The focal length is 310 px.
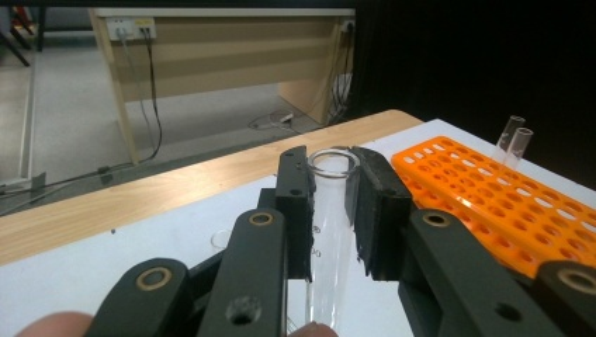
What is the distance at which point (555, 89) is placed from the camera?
0.915 m

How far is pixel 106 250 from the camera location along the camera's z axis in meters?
0.290

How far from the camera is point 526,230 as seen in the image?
296 mm

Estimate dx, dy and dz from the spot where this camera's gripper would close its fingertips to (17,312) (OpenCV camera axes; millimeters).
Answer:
(-227, 104, 122)

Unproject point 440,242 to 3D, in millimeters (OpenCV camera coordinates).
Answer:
(30, 16, 65)

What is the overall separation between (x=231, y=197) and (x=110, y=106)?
2103 mm

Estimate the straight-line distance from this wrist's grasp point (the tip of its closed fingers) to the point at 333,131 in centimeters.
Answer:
47.2

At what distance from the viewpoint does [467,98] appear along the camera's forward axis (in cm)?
115.8

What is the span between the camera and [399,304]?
0.901ft

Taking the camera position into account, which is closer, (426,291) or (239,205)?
(426,291)

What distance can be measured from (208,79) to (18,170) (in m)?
0.977

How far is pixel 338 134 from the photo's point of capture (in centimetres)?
57.0

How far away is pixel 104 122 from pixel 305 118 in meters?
1.258

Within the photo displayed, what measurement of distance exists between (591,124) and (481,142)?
611 mm

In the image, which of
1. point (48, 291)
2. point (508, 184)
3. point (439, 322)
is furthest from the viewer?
point (508, 184)

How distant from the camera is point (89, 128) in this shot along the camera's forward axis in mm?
1782

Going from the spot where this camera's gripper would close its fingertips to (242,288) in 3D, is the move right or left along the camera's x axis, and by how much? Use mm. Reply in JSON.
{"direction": "left", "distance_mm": 19}

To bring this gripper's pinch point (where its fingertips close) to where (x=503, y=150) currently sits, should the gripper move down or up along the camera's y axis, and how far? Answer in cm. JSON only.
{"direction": "up", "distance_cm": 3.0}

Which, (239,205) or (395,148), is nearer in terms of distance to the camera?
(239,205)

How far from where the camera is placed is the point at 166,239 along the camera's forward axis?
30.9 centimetres

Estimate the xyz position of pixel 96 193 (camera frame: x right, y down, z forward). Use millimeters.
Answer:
(-255, 31, 382)

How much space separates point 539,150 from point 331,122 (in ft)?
3.731

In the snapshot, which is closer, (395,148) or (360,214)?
(360,214)

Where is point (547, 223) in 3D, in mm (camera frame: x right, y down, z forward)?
(255, 57, 309)

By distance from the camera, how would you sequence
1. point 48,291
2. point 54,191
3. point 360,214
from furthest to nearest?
1. point 54,191
2. point 48,291
3. point 360,214

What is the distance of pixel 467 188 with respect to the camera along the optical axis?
347mm
